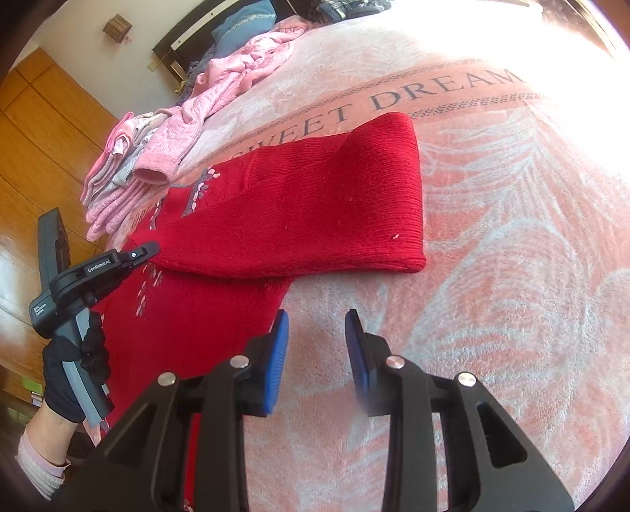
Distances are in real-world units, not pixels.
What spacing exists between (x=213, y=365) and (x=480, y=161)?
25.8 centimetres

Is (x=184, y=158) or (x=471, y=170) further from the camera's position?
(x=184, y=158)

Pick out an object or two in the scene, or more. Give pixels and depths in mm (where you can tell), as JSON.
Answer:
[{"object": "wooden wardrobe", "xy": [39, 130]}, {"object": "sleeve", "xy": [315, 205], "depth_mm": 172}]

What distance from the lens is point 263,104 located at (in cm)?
38.5

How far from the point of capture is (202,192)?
288mm

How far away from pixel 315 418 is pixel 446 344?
0.086 meters

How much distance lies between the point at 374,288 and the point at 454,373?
0.069 meters

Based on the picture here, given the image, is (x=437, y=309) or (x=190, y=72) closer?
(x=437, y=309)

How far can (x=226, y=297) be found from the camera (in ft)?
0.629

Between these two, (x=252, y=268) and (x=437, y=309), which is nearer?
(x=437, y=309)

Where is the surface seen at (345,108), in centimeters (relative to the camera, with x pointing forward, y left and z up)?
(24.4, -3.4, 17.7)

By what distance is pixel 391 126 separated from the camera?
0.141 metres

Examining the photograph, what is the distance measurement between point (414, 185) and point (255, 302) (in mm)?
137

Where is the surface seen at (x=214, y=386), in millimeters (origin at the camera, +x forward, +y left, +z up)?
(63, 32, -40)

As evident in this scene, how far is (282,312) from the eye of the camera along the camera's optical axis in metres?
0.117

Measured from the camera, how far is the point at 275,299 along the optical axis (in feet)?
0.548

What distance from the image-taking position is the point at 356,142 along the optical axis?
0.506ft

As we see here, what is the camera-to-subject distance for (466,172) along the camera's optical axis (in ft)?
0.457
